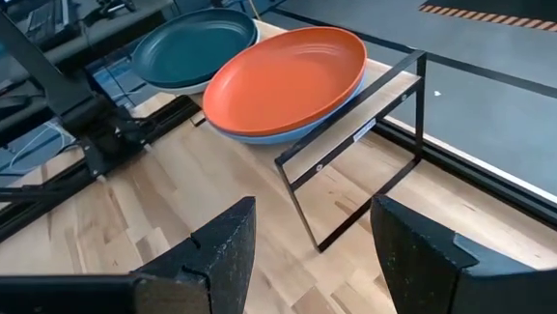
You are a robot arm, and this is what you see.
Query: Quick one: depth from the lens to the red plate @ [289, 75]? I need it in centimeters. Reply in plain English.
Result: I'd estimate 39.4 cm.
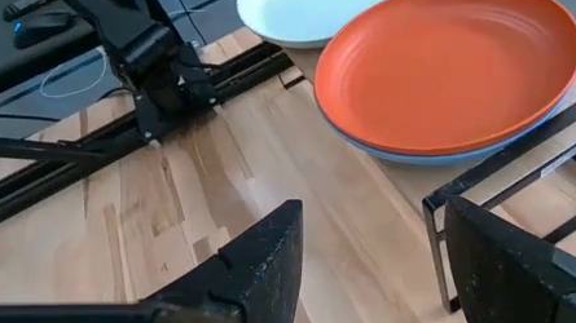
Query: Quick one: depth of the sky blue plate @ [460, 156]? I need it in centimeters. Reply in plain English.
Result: I'd estimate 25.3 cm.
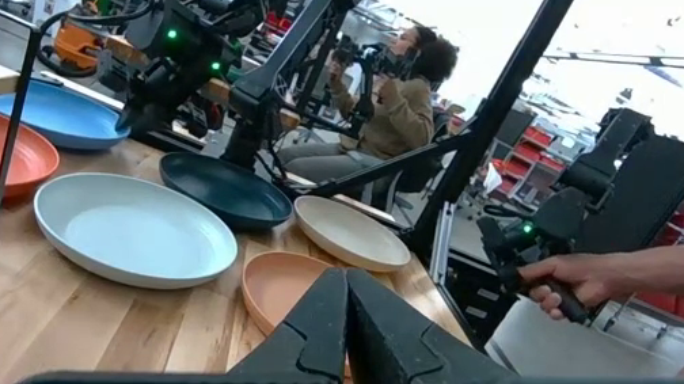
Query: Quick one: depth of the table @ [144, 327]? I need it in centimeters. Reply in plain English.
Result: I'd estimate 33.4 cm.
